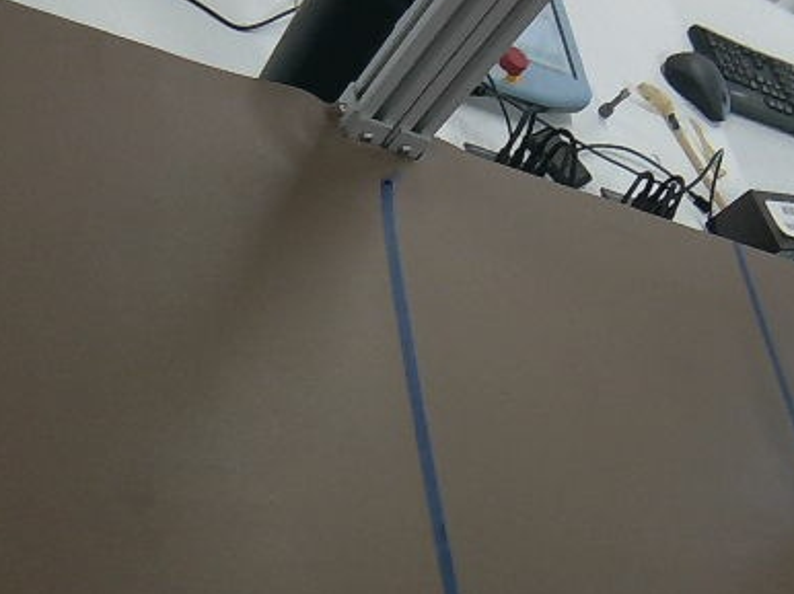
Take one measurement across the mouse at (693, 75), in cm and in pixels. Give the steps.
True size ≈ 9.3 cm
Edges: (673, 55), (728, 110)
Apparent size = √((728 - 673)² + (110 - 55)²) = 78 px
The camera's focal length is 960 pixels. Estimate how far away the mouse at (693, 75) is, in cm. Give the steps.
Distance from the camera = focal length · true size / apparent size = 960 · 9.3 / 78 = 114.5 cm
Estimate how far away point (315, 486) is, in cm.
51.4
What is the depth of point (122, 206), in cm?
53.6
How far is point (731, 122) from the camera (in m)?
1.161
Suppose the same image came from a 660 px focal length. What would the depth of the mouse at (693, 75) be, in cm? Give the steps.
Distance from the camera = focal length · true size / apparent size = 660 · 9.3 / 78 = 78.7 cm
